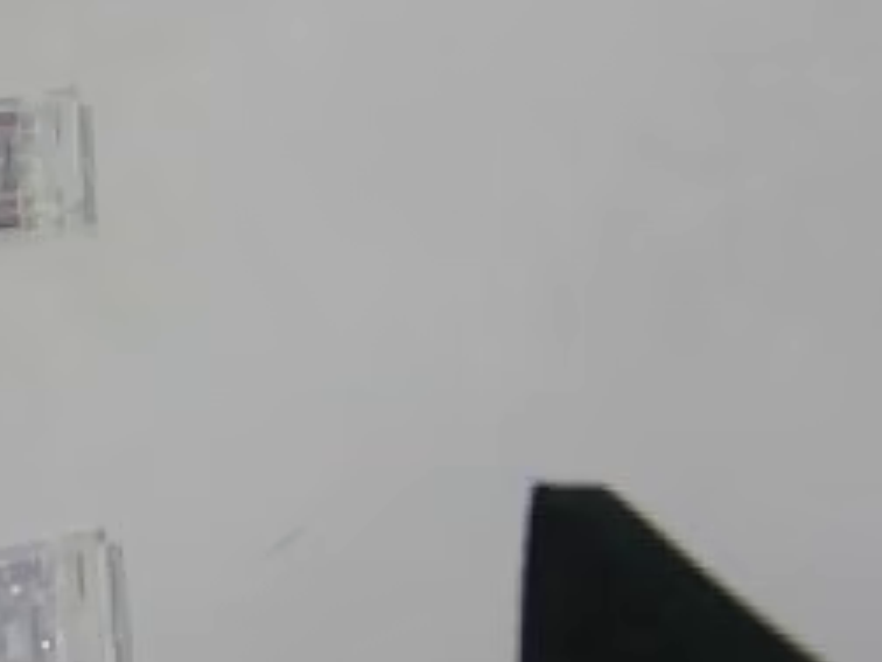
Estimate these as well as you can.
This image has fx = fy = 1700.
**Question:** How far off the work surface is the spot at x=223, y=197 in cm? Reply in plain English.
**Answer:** It's 0.0 centimeters up.

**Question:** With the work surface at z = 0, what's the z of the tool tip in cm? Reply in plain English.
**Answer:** The drop is 20.9 centimeters.

